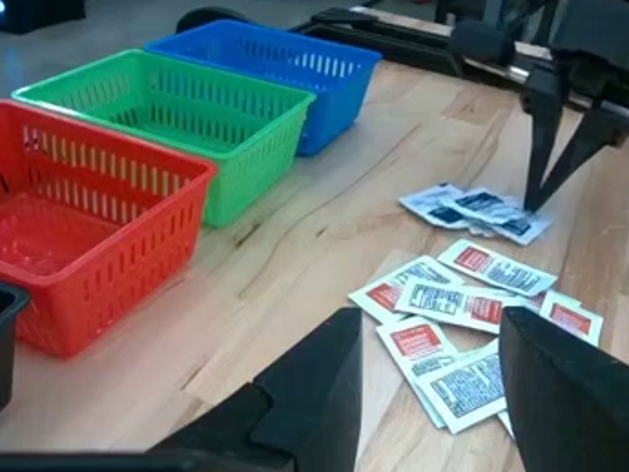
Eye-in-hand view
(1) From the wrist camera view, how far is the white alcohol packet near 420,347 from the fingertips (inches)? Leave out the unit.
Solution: 7.2
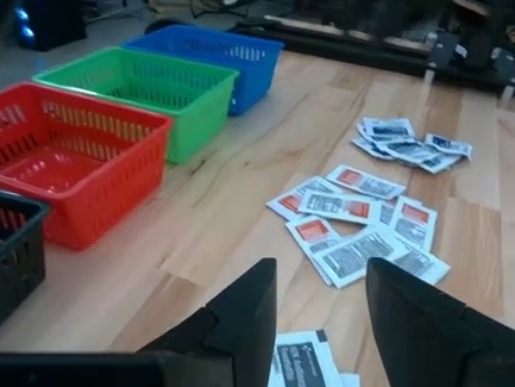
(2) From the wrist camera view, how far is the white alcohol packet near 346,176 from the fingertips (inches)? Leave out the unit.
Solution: 9.6
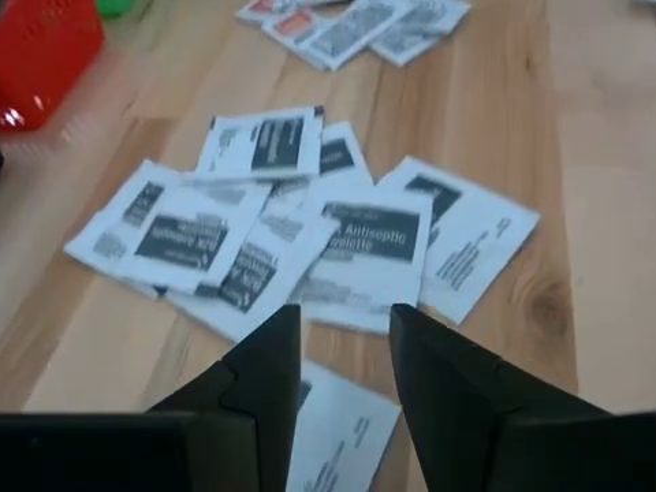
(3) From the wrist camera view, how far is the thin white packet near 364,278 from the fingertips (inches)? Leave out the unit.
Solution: 1.5
